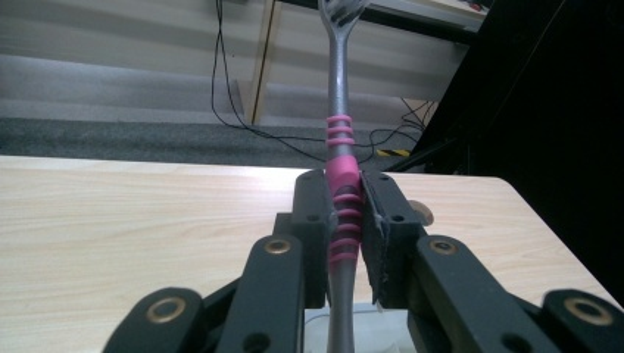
Q: Give an estimate of the distance between the spot at (159, 161) and the fork near (342, 169). Measure in m. Digits only.
A: 1.36
Q: Give me the depth of the fork near (342, 169). Measure in m. Digits only.
A: 0.11
Q: Not the pixel distance, the real one: how far is the spot at (239, 134) from the spot at (430, 106) (m)? Digits only.
A: 1.30
Q: How far does the spot at (239, 134) lie from the point of view of this shot (m)? Digits only.
A: 1.56
Q: Is it the spot at (430, 106) or the spot at (526, 71) that's closer to the camera?
A: spot at (526, 71)
Q: In this picture, how far from the camera is the spot at (209, 103) (m)? Digits only.
A: 1.62
Q: The spot at (580, 71) is how far from the spot at (526, 71) (m)? Digits only.
A: 0.20
